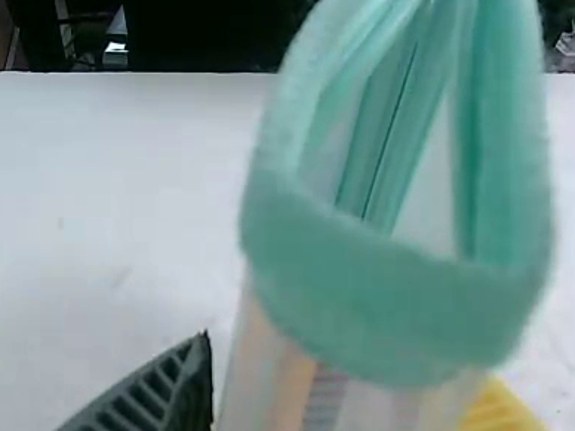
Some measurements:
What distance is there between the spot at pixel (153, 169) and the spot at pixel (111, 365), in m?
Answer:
approx. 0.144 metres
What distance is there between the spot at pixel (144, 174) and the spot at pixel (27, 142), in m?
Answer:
approx. 0.080 metres
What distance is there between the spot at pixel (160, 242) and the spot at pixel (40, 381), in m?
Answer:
approx. 0.099 metres
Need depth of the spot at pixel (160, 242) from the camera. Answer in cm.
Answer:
approx. 35.5 centimetres
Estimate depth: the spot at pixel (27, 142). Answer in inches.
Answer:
approx. 16.2 inches
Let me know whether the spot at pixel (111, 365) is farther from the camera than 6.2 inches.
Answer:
yes
